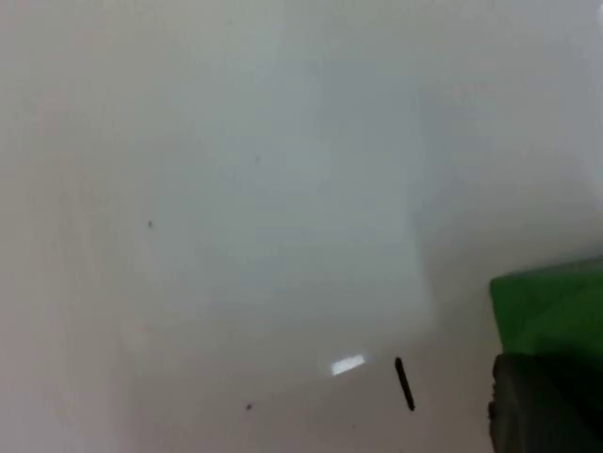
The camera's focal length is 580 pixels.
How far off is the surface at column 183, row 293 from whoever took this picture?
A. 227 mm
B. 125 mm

B

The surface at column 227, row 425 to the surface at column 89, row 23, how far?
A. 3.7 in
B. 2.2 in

A

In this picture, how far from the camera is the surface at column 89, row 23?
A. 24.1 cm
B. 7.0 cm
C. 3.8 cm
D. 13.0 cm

D

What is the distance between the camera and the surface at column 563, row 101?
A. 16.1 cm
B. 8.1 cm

A

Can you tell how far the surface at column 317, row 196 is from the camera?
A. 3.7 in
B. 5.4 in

B

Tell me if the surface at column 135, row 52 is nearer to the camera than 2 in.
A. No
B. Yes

A

